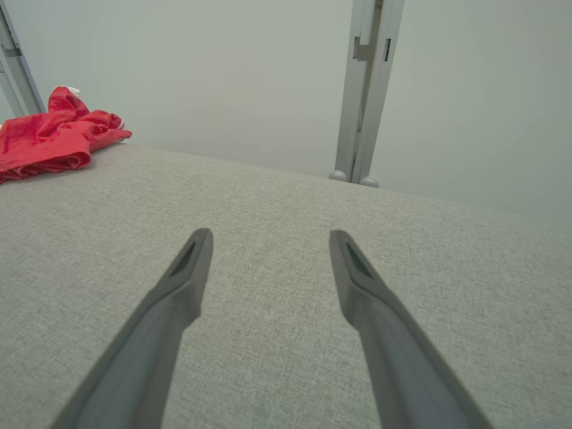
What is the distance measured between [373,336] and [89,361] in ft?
0.59

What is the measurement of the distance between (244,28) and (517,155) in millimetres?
561

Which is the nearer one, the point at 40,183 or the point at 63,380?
the point at 63,380

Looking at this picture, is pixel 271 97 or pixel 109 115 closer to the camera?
pixel 109 115

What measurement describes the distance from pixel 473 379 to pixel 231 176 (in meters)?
0.31

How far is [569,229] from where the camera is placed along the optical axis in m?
0.30

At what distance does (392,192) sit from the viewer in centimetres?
36.3

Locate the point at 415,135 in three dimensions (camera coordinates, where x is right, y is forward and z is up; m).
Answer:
(0.247, 0.587, 0.151)

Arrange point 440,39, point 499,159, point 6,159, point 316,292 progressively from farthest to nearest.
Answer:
point 499,159 > point 440,39 > point 6,159 > point 316,292

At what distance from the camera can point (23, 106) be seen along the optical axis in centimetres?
83.3

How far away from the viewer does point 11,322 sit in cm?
18.8

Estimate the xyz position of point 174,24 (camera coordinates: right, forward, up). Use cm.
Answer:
(-24.4, 61.5, 41.8)

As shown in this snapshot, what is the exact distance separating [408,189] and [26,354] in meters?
0.65

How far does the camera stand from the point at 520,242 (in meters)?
0.28

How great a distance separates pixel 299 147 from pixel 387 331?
633 millimetres

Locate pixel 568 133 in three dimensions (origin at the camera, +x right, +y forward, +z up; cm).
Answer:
(46.4, 50.5, 13.4)

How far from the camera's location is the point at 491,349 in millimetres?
186

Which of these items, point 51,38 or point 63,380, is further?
point 51,38

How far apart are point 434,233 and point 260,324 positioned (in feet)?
0.61

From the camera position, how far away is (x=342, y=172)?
67.3cm

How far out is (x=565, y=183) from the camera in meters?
0.55

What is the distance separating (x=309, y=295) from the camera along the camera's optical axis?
21.4 centimetres

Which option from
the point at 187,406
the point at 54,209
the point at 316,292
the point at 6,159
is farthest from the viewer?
the point at 6,159
